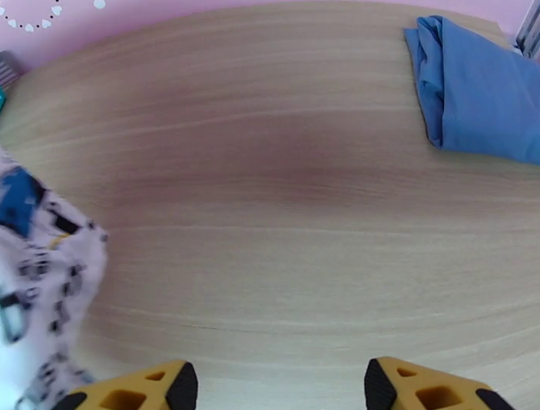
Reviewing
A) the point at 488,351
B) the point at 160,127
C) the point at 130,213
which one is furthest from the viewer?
the point at 160,127

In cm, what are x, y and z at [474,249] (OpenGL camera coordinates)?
(19.1, -4.1, -25.5)

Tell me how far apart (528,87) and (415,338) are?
0.312 metres

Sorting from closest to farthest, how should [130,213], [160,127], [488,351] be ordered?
[488,351]
[130,213]
[160,127]

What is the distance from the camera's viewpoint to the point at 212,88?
352 mm

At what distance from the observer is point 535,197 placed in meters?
0.257

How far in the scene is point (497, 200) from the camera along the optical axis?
0.264 meters

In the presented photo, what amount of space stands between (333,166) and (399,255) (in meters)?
0.102

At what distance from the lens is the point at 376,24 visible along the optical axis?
35.4 cm

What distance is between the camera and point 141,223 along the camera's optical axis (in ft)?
1.028

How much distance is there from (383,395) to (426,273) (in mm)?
215

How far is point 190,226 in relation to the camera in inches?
11.96

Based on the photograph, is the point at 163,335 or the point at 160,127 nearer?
the point at 163,335

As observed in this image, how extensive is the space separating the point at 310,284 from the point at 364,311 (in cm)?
5.3

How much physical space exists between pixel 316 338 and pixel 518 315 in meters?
0.206

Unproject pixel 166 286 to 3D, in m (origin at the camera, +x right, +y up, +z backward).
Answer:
(-0.099, -0.076, -0.290)

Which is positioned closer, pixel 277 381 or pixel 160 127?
pixel 277 381

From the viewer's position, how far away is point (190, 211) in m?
0.309

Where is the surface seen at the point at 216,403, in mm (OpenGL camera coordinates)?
(-50, -179, -248)

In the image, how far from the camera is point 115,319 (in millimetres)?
286

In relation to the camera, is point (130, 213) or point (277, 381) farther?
point (130, 213)

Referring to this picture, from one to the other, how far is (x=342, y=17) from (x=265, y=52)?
0.120 m

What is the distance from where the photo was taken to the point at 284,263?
0.280 m
